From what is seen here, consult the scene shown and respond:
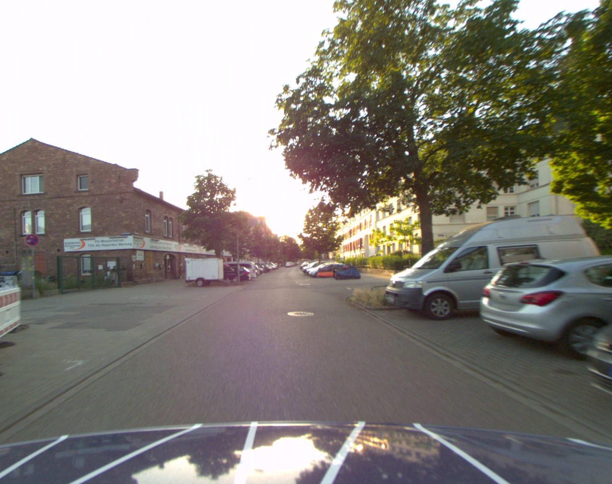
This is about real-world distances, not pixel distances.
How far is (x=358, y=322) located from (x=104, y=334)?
680 centimetres

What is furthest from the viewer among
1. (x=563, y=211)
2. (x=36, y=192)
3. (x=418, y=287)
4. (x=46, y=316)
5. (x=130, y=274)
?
(x=563, y=211)

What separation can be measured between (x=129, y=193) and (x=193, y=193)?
489 cm

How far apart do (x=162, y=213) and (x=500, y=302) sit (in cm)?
2851

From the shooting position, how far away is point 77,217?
75.3ft

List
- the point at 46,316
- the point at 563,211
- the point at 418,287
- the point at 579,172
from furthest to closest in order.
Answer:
the point at 563,211, the point at 579,172, the point at 46,316, the point at 418,287

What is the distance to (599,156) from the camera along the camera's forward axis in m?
12.7

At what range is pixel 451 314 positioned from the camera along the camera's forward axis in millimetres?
8368

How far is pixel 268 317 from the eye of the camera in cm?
963

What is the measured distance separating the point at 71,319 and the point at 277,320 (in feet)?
22.7

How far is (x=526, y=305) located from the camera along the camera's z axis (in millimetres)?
5520

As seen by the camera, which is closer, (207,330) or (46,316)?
(207,330)

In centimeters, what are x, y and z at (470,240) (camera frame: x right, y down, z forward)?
(408, -1, 898)

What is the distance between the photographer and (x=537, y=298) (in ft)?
17.7

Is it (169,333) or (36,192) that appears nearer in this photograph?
(169,333)

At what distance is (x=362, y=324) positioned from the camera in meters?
8.84

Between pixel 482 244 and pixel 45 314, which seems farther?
pixel 45 314

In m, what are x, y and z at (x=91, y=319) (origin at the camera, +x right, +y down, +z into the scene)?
(-7.06, 2.53, 9.20)

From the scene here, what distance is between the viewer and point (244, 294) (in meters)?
17.1

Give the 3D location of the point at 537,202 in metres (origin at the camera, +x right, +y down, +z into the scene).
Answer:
(22.70, -3.75, 36.76)

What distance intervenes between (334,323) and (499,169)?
7896 millimetres

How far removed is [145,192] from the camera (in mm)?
24328

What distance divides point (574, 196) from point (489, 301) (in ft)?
31.9
